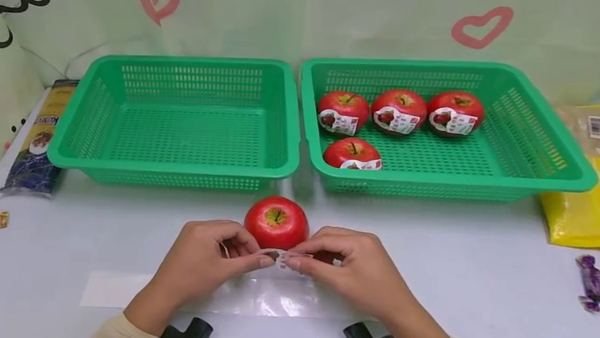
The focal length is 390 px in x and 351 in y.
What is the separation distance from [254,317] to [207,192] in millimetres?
207

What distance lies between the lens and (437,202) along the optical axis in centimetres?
63.8

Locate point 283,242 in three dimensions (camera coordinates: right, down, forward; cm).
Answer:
(-2.2, 10.0, 50.4)

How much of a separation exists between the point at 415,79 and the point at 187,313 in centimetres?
54.1

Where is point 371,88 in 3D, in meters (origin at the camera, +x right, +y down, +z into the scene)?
(0.122, -0.157, 0.709)

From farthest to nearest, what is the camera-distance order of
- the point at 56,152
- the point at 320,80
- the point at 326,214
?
the point at 320,80, the point at 326,214, the point at 56,152

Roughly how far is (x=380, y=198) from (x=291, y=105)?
20.3cm

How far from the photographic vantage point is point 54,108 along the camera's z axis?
620 millimetres

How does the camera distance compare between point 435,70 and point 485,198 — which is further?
point 435,70

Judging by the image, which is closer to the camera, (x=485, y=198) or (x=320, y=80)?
(x=485, y=198)

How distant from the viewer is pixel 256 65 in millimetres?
635

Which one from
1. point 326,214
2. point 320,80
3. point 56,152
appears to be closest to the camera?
point 56,152

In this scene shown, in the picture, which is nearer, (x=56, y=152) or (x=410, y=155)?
(x=56, y=152)

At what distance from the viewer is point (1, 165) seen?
1.833ft

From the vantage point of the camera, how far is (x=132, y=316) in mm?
400

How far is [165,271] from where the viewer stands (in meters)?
0.427

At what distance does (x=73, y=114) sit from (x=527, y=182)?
64.4cm

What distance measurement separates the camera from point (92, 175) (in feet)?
1.737

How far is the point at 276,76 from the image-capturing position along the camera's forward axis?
650 millimetres

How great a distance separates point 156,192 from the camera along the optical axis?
58.0 centimetres

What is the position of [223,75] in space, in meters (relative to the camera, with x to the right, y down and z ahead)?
(-0.131, -0.182, 0.665)

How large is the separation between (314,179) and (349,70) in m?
0.217

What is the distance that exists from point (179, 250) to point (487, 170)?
502 mm
